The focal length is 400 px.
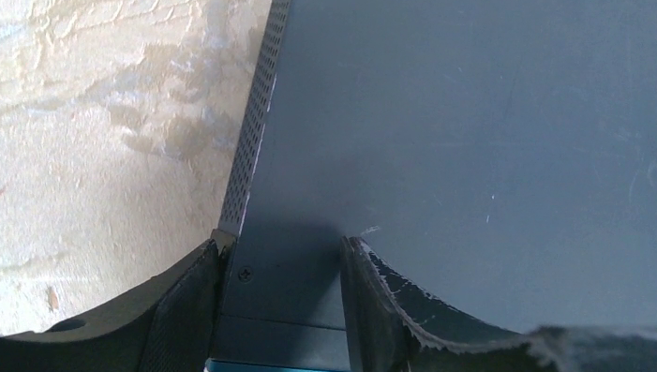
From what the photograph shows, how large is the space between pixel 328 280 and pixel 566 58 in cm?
15.7

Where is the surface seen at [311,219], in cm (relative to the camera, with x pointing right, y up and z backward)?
(-0.6, -1.2, -14.2)

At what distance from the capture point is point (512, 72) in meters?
0.182

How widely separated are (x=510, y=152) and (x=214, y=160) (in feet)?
0.444

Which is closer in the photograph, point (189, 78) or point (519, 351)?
point (519, 351)

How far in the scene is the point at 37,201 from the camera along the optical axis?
16.2 cm

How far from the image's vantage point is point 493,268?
0.174m

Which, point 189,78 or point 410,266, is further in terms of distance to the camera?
point 189,78

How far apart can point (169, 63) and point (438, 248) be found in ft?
0.481

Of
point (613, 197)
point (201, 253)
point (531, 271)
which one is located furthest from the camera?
point (613, 197)

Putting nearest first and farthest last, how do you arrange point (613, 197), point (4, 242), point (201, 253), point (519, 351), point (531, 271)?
point (519, 351)
point (201, 253)
point (4, 242)
point (531, 271)
point (613, 197)

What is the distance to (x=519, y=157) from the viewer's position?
18.2cm

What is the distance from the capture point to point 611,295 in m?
0.202

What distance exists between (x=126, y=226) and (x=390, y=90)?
128mm

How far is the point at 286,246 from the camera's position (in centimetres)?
13.8

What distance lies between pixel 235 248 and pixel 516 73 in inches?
5.69

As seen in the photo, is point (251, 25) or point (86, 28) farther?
point (251, 25)

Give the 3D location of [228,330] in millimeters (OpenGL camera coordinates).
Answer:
(-33, -47, -130)

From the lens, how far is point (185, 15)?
189mm

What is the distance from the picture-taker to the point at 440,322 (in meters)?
0.080

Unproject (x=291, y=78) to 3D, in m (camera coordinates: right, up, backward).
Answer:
(-0.013, 0.038, -0.141)

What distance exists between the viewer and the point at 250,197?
0.440 ft

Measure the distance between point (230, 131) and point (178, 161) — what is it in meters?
0.029
